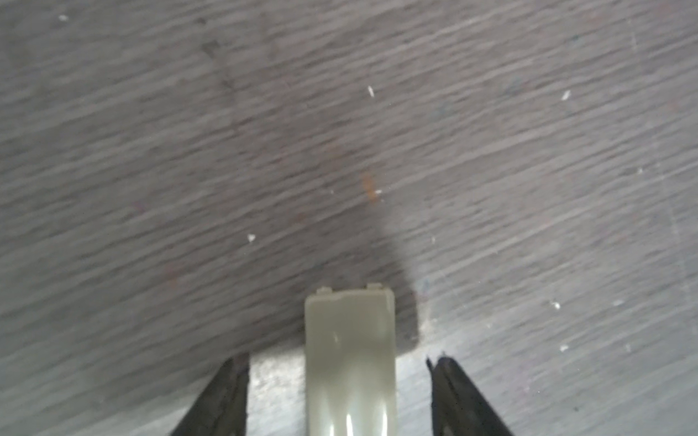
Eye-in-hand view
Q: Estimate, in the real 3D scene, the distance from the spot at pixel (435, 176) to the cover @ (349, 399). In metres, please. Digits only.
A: 0.057
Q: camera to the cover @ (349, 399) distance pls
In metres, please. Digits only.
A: 0.099
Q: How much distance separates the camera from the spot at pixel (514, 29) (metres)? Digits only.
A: 0.090
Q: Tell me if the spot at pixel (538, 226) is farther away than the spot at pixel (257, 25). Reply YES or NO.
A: YES
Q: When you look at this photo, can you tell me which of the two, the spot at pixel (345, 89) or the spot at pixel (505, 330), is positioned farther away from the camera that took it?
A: spot at pixel (505, 330)
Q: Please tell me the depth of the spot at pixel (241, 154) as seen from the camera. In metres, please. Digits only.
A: 0.086
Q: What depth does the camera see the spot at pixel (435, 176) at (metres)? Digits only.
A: 0.097
